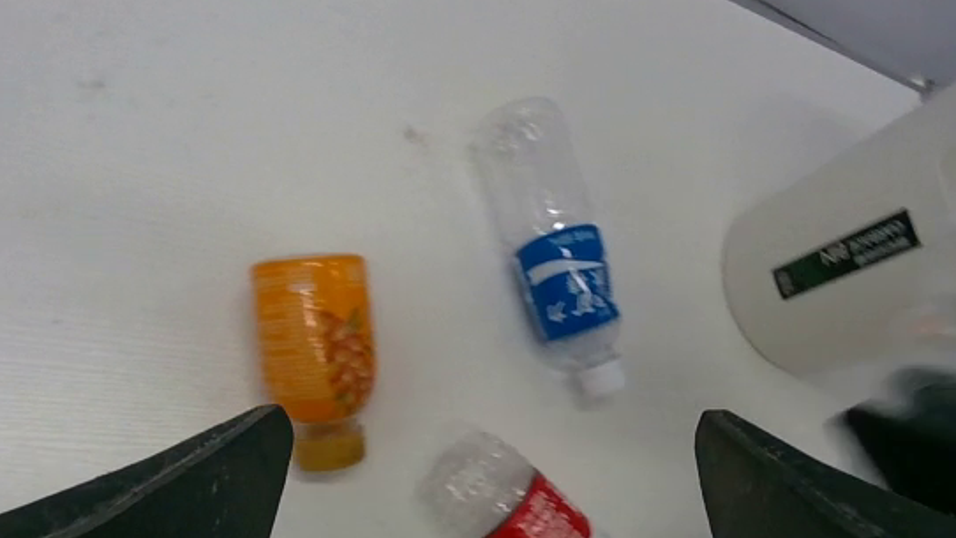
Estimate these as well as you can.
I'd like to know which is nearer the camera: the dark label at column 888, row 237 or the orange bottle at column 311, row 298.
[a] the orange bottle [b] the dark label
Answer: a
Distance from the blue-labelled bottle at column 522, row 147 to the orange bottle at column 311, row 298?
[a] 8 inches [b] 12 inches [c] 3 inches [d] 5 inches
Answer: a
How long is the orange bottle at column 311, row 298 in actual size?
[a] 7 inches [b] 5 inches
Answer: b
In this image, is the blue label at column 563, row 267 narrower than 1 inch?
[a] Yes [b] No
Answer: b
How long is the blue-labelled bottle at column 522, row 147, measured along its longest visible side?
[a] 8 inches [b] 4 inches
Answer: a
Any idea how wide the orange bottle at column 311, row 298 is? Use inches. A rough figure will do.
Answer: 2 inches.
